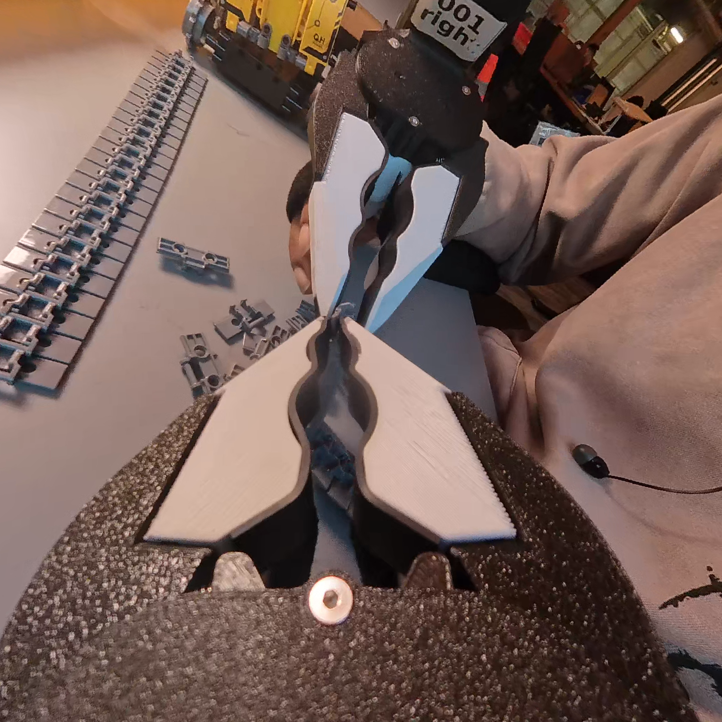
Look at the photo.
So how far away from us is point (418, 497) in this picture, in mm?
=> 72mm or so.
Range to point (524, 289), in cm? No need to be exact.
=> About 258cm.
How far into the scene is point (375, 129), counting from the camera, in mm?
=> Looks like 179mm.
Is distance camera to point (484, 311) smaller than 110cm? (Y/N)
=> Y
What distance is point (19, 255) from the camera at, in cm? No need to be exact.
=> It's about 15cm away.
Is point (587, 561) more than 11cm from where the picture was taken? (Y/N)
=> N
